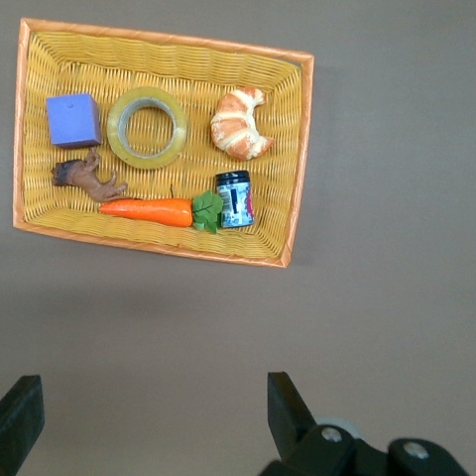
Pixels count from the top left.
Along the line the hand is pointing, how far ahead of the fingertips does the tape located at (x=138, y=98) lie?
approx. 39.5 centimeters
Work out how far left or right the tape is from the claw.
4.6 centimeters left
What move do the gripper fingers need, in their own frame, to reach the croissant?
8.6 centimeters right, then 17.0 centimeters up, then 38.7 centimeters forward
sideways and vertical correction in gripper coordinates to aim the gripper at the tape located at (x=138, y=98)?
4.6 centimeters left, then 21.1 centimeters up
